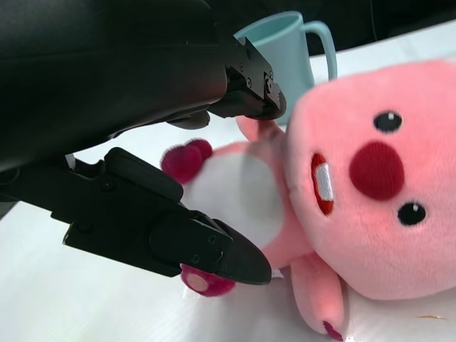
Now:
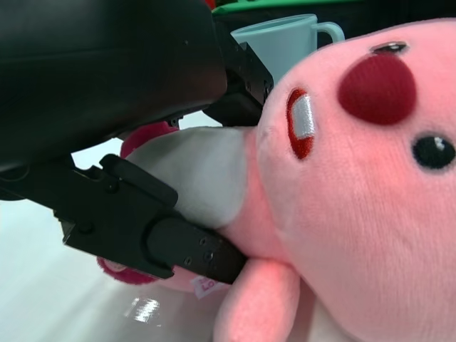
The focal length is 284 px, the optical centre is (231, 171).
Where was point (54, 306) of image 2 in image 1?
[160, 309]
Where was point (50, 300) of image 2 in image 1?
[155, 305]
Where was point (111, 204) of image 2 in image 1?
on the gripper
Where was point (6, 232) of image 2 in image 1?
[91, 260]
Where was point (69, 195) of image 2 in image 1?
on the gripper
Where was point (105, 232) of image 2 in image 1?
on the gripper
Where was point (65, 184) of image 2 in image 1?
on the gripper
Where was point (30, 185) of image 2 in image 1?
on the gripper
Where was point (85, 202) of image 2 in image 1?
on the gripper
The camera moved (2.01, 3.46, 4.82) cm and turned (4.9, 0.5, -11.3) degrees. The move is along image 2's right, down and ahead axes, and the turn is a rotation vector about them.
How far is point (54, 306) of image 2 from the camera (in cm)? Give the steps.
In image 1: (160, 309)
Lens distortion: small
Without the rotation = (160, 309) rotated by (-4.9, -0.5, 11.3) degrees = (125, 323)
Parallax in x = 125 - 54 = 71 px
Pixels from centre = 125 - 231 = -106 px
Depth = (focal length × move right - pixels from centre × move ahead) / parallax = (284 × 2.01 - (-106) × 4.82) / 71 = (570.84 - (-510.92)) / 71 = 1081.76 / 71 = 15.2 cm
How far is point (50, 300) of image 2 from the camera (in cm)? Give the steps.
In image 1: (155, 305)
Lens distortion: small
Without the rotation = (155, 305) rotated by (-4.9, -0.5, 11.3) degrees = (121, 317)
Parallax in x = 121 - 50 = 71 px
Pixels from centre = 121 - 231 = -110 px
Depth = (focal length × move right - pixels from centre × move ahead) / parallax = (284 × 2.01 - (-110) × 4.82) / 71 = (570.84 - (-530.2)) / 71 = 1101.04 / 71 = 15.5 cm
